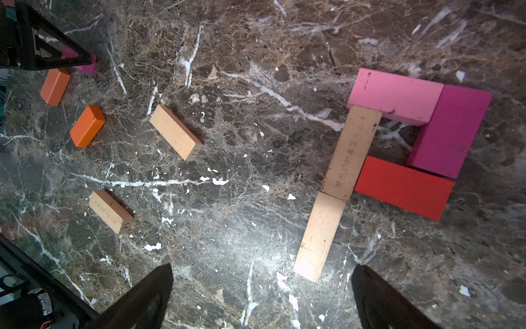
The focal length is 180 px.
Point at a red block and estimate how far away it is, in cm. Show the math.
Pixel: (404, 186)
Endpoints: (397, 206), (410, 168)
Apparent span = √((410 - 397)² + (206 - 168)²) = 40 px
Real span ≈ 3.0 cm
Depth = focal length × real span / apparent span = 180 × 3.0 / 40 = 13.5 cm
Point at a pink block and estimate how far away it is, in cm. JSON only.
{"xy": [395, 96], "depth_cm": 14.7}
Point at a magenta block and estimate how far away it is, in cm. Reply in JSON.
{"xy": [453, 130], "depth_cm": 13.5}
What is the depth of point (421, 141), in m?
0.14
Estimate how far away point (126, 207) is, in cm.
27.0
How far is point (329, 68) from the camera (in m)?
0.18
